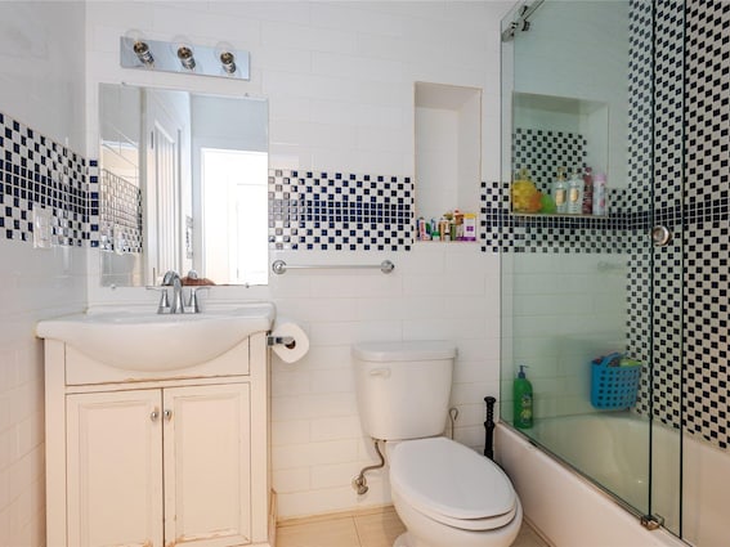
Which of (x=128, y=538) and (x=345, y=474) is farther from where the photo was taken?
(x=345, y=474)

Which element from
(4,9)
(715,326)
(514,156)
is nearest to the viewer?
(4,9)

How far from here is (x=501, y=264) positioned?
75.1 inches

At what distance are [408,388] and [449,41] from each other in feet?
5.18

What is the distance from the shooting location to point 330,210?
1725 millimetres

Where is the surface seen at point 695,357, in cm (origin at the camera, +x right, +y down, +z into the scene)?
(132, 33, 156)

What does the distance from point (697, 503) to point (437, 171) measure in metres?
1.66

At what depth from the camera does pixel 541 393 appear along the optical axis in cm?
170

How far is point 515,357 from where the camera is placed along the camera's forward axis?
1850 mm

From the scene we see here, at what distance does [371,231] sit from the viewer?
5.80ft

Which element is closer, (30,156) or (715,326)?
(30,156)

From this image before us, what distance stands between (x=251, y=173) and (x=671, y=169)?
1.49 metres

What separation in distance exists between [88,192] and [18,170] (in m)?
0.37

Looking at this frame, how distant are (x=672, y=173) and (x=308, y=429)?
1.62 m

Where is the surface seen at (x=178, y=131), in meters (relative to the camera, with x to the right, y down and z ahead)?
(-0.76, -0.58, 1.62)

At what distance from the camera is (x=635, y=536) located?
113 centimetres

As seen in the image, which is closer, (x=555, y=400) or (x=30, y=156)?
(x=30, y=156)

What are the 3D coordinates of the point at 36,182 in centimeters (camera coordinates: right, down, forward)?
(-103, -29, 126)

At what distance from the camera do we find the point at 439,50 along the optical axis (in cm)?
183

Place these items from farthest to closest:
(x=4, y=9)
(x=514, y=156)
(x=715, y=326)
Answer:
(x=514, y=156) > (x=715, y=326) > (x=4, y=9)

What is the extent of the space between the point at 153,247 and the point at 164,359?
61 cm

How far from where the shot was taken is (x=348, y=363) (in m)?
1.75

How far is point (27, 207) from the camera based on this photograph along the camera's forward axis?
1.22 m
